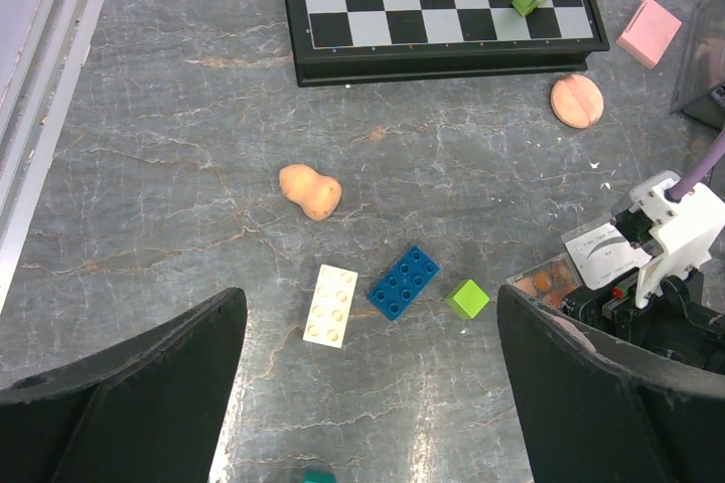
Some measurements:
Splitting the image with a vertical line between the round peach sponge and the cream brick near (330, 305), is the cream brick near (330, 305) in the left or right part?
Answer:
left
Which way, left or right in the image, would the round peach sponge be shoved if the cream brick near (330, 305) were pushed straight into it?
Answer:
right
